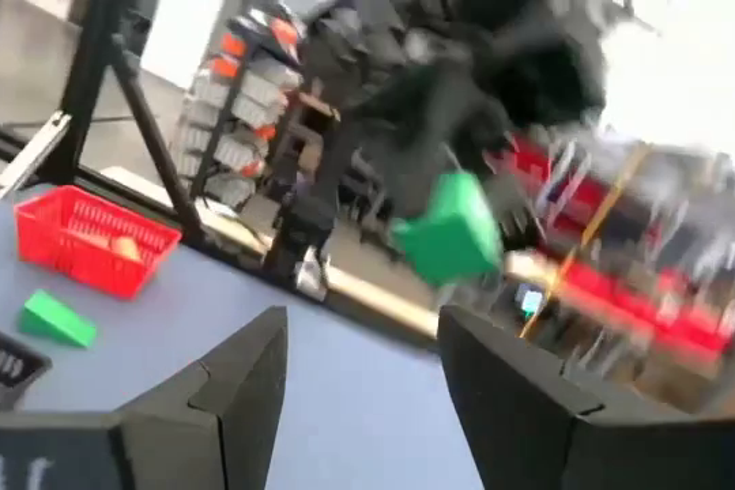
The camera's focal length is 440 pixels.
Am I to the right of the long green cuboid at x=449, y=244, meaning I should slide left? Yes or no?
No.

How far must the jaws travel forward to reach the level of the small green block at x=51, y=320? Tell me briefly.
I'd say 24.0 cm.

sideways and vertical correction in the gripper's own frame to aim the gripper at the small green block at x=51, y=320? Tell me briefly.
The gripper should go 24.6 cm left and 13.9 cm down.

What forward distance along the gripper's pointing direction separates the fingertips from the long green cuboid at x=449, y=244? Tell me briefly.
5.8 cm along the approach axis.

